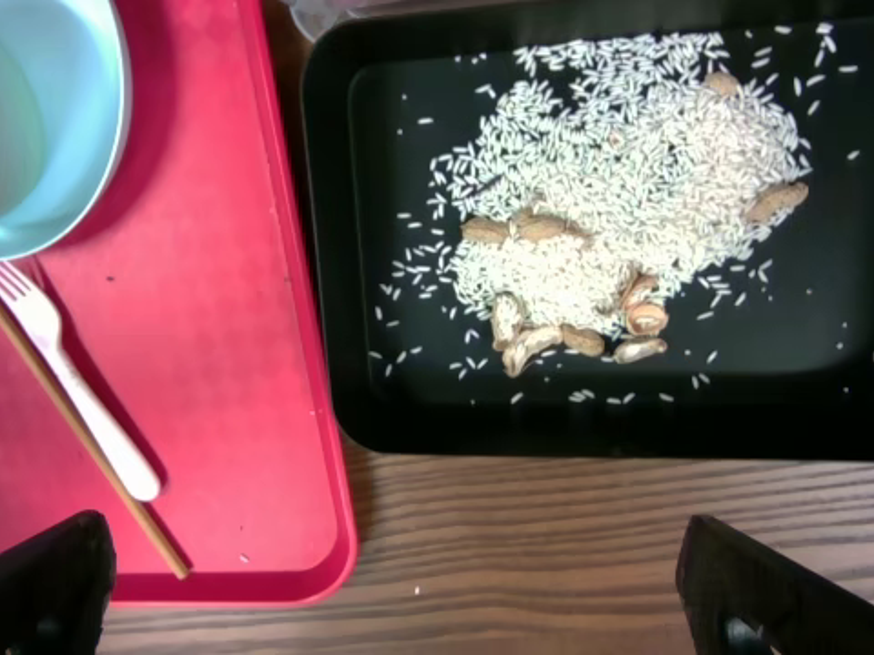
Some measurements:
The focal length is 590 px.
Question: Which way is the wooden chopstick from the fingertips, left or right, and how far in millimetres? Roughly is fine. Tell me briefly.
Answer: Approximately 219 mm to the left.

Question: In which direction and by how much should the end effector translate sideways to align with the black tray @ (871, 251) in millimetres? Roughly is fine. Tell me briefly.
Answer: 205 mm to the right, approximately.

Question: Robot self-check: advance 200 mm in gripper direction; still short of the black tray?
Answer: no

